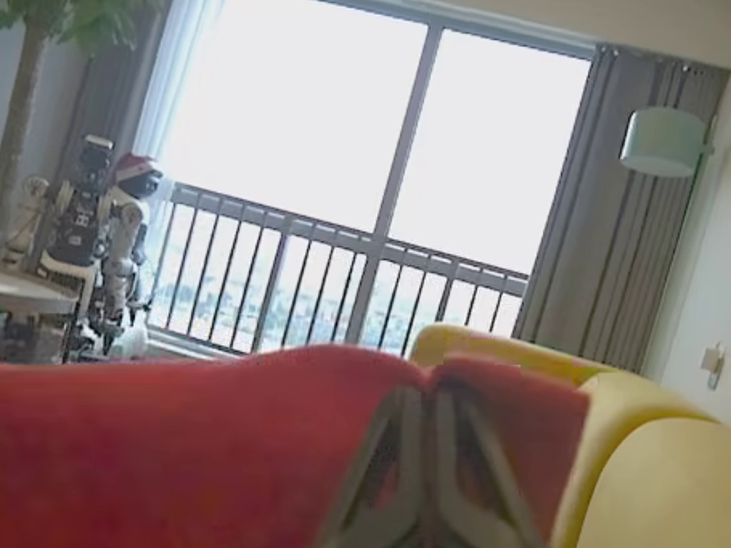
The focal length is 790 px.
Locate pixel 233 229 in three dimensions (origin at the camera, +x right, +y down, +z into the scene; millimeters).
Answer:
(-688, -233, 4272)

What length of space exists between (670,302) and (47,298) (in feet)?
7.867

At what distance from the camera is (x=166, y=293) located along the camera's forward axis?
14.101ft

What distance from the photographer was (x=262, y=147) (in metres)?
4.292

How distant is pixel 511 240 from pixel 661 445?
9.340ft

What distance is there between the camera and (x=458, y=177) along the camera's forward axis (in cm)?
407.5

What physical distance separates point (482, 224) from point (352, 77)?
103.0 cm

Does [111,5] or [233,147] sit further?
[233,147]

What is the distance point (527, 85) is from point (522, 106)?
10.9cm

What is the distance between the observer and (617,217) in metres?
3.701

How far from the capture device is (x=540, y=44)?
4.048m

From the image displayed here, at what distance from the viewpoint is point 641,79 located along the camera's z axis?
3.804 metres

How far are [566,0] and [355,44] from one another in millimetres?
1094

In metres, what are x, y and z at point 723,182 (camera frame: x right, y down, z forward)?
(1.331, -0.342, 2.887)

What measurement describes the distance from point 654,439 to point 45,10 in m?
3.151

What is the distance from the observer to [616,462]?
140.2 cm

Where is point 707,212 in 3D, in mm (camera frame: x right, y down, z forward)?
(1339, -241, 3038)

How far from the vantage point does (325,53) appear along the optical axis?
426.7 cm

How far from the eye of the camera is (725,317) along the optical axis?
2.240 metres
